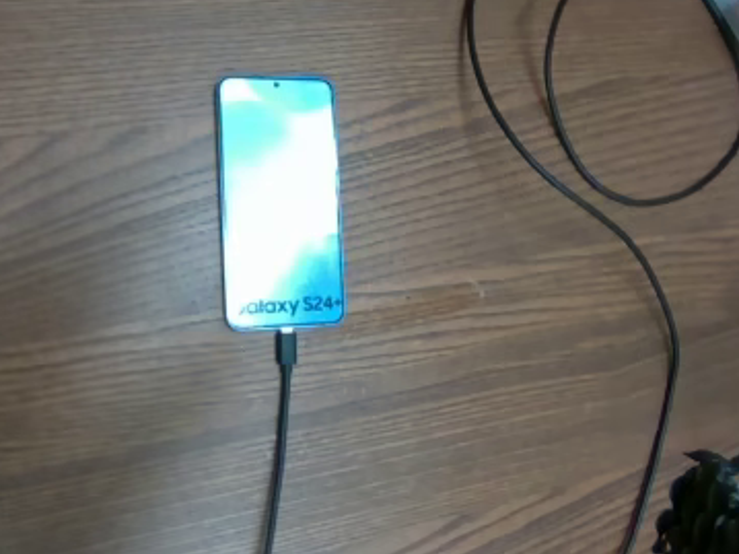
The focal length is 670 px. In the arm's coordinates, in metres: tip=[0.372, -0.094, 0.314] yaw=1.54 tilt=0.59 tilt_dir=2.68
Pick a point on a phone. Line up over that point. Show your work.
Phone: at (280, 202)
Where the gripper would land: (165, 366)
Error right in the image ~ 0.069 m
Error up in the image ~ 0.102 m
Image right, in the arm's axes = (cos(yaw), sin(yaw)) = (cos(1.54), sin(1.54)) = (0.031, 1.000)
Image up, in the arm's axes = (-sin(yaw), cos(yaw)) = (-1.000, 0.031)
Move = error right * image right + error up * image up = 0.069 * (0.031, 1.000) + 0.102 * (-1.000, 0.031) = (-0.100, 0.072) m
New position = tip + move = (0.372, -0.094) + (-0.100, 0.072) = (0.272, -0.022) m
Distance to move = sqrt((-0.100)**2 + 0.072**2) = 0.123 m
Already lined up (within 0.02 m)? 0.123 >= 0.02, so no
